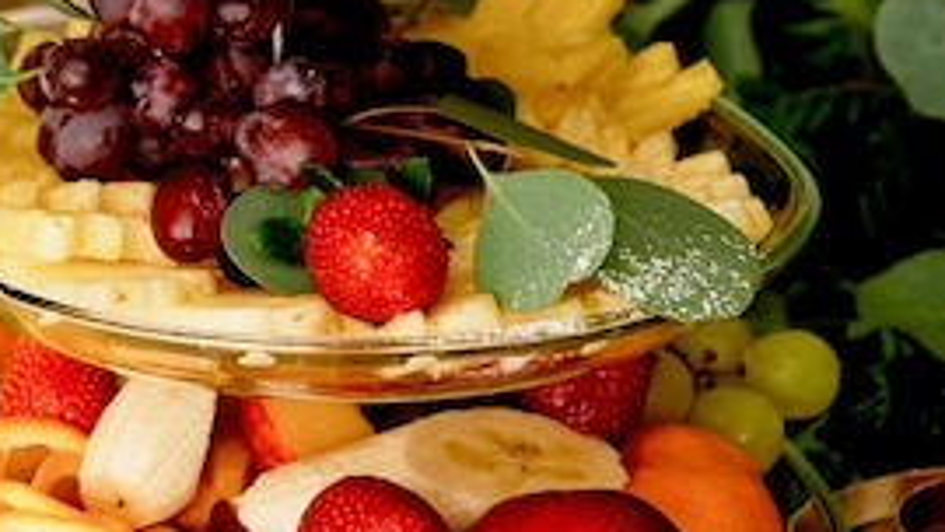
The distance of the banana slice located at (439, 467) from the point at (246, 456) is about 5.8 centimetres.
In the real scene, the point at (537, 33) and the point at (519, 232) are separated by 15.1 centimetres, point to point.
The distance from the camera to the banana slice located at (439, 467) is 115.3 centimetres.
